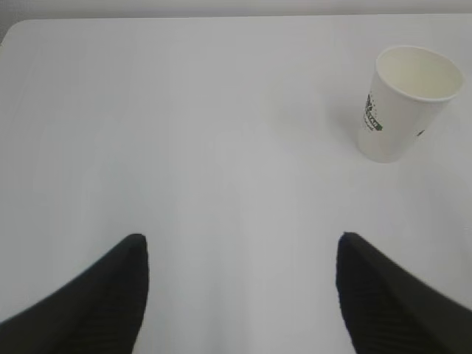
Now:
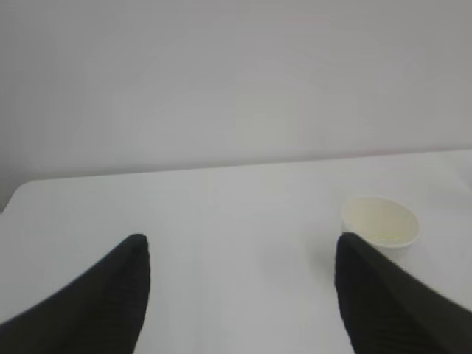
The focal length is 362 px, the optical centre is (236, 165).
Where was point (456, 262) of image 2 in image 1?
out of view
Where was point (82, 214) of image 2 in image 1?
[84, 59]
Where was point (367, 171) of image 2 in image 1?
[405, 28]
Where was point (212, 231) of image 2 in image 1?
[225, 85]
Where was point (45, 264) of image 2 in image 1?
[49, 107]
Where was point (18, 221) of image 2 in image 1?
[16, 62]
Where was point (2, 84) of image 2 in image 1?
out of view
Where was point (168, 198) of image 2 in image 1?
[177, 48]
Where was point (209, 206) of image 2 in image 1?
[223, 59]
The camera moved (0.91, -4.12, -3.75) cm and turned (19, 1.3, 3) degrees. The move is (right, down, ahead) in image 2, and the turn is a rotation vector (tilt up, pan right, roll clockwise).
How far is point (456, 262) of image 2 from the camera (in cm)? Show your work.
In image 1: out of view, so can't triangulate
Estimated depth ≈ 51.9 cm
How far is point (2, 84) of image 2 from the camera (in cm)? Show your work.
In image 1: out of view, so can't triangulate
Estimated depth ≈ 58.5 cm
